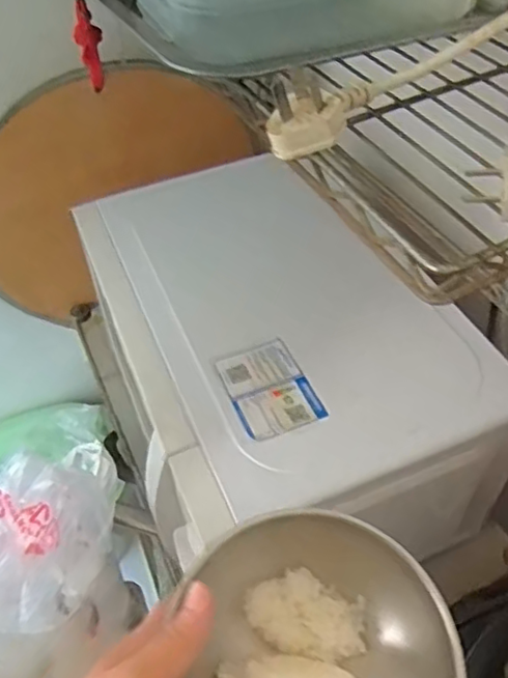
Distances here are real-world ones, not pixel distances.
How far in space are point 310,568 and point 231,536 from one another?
0.219ft

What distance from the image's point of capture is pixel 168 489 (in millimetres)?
503

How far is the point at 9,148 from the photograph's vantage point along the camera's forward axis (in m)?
0.75

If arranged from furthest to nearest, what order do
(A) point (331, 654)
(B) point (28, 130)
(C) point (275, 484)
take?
(B) point (28, 130) → (C) point (275, 484) → (A) point (331, 654)

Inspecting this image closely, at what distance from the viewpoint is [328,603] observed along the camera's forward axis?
36.2 cm

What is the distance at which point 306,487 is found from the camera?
0.49 metres

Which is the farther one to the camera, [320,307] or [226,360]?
[320,307]

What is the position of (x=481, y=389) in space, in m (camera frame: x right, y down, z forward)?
(0.186, 0.041, 0.529)

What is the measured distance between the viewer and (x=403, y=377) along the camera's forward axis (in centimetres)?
54.3

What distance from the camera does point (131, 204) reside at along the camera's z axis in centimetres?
70.6

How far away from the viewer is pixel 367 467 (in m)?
0.49

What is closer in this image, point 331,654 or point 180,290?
point 331,654

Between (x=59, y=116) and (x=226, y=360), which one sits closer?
(x=226, y=360)

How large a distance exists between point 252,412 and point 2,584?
0.29 meters

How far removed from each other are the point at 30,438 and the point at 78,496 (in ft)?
1.77

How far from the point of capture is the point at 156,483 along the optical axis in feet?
1.70

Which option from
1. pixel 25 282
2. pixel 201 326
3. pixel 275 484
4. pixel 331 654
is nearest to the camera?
pixel 331 654

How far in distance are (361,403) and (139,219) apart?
1.082 feet

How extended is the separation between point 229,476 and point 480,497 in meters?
0.26

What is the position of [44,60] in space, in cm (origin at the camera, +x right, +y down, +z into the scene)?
(-43.1, -57.1, 129.2)

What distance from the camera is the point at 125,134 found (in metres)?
0.84

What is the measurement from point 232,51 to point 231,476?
0.988 feet

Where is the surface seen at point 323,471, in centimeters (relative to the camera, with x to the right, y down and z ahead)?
(5.3, 10.0, 49.1)
